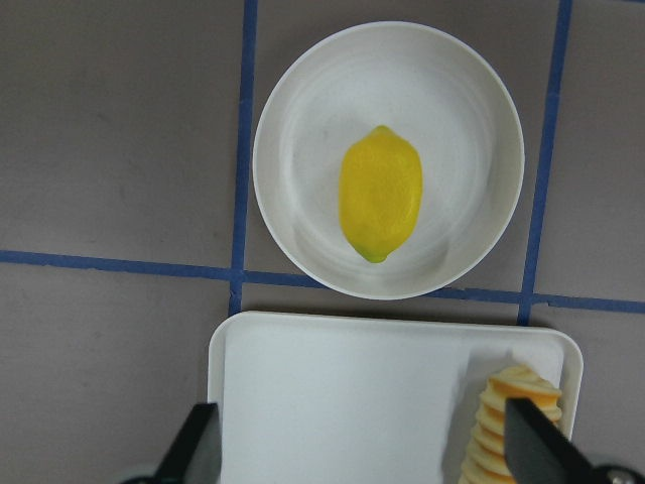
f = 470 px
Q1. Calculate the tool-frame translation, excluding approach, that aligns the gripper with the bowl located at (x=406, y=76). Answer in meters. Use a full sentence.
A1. The alignment correction needed for the bowl located at (x=406, y=76) in the gripper frame is 0.047 m right and 0.161 m up.

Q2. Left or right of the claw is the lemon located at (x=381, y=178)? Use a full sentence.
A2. Relative to the gripper, the lemon located at (x=381, y=178) is on the right.

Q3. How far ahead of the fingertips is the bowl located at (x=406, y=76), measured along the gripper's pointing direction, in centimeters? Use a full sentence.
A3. Depth-wise, along the approach, the bowl located at (x=406, y=76) lies in front of the fingers by 20.5 cm.

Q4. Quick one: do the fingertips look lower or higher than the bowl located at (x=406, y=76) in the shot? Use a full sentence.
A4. The fingertips are lower in the shot.

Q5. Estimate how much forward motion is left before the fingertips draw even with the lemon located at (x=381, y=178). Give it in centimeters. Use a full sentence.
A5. Along the tool axis, the lemon located at (x=381, y=178) sits beyond the tool tip by 15.3 cm.

